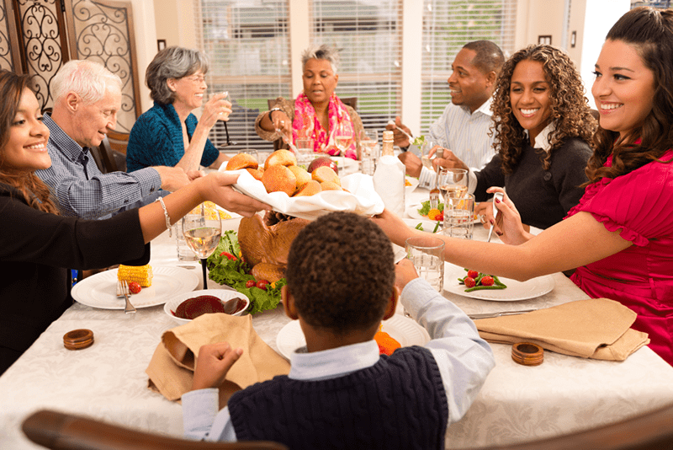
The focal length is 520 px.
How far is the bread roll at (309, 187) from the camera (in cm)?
129.3
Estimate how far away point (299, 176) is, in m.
1.338
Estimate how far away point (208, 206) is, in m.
1.328
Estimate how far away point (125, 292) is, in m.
1.297
